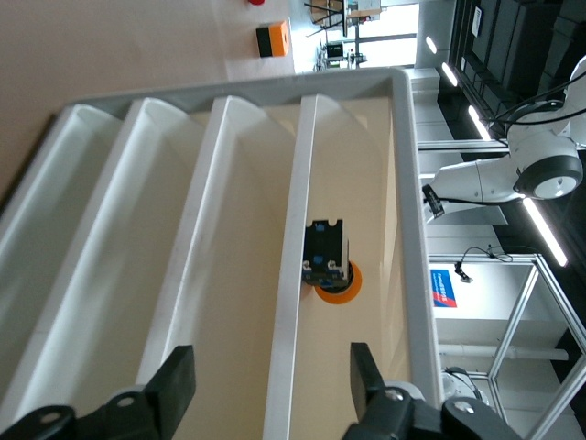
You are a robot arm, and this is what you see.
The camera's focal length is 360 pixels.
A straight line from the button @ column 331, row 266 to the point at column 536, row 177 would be 49.0 cm long.
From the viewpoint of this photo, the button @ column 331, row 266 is 23.3 cm away.
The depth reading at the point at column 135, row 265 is 25.1 cm.
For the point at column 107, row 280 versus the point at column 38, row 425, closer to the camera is the point at column 38, row 425.
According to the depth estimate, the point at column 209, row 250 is 22.3 cm from the camera.
